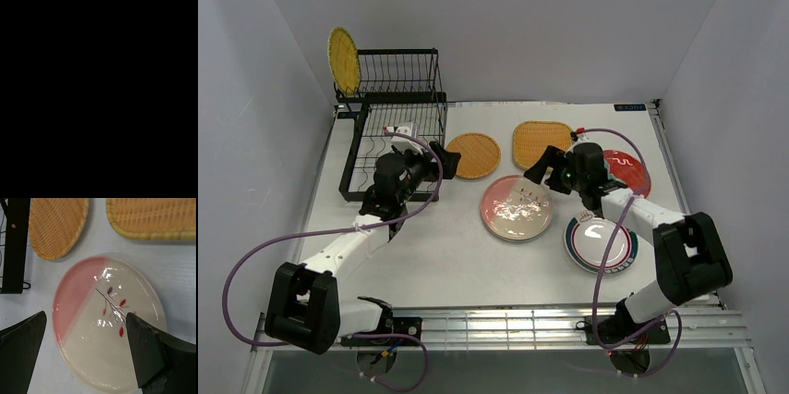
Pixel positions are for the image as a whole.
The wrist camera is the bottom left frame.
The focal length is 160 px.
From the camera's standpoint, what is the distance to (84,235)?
29.5cm

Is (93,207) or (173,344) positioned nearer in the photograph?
(173,344)

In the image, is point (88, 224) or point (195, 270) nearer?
point (195, 270)

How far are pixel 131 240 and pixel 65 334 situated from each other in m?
0.196

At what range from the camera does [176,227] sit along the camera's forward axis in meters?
0.187

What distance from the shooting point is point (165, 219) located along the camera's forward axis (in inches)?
7.72

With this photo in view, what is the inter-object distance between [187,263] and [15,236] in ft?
1.125

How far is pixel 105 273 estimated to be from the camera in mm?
239

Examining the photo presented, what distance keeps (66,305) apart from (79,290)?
1.69 inches

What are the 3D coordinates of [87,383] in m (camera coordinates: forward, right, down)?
(0.263, -0.017, 0.145)

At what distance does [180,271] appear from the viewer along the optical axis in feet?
0.658

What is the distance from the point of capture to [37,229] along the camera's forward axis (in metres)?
0.357

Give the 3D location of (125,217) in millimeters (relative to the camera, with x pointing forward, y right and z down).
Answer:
(226, 39, -110)

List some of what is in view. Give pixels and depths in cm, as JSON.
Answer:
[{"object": "glossy pink-and-white plate", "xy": [106, 321], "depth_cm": 24.1}]

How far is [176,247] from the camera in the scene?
20.3cm

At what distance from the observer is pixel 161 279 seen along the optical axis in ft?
0.704

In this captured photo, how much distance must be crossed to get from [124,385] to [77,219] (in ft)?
0.910

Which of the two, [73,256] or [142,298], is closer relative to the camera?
[142,298]
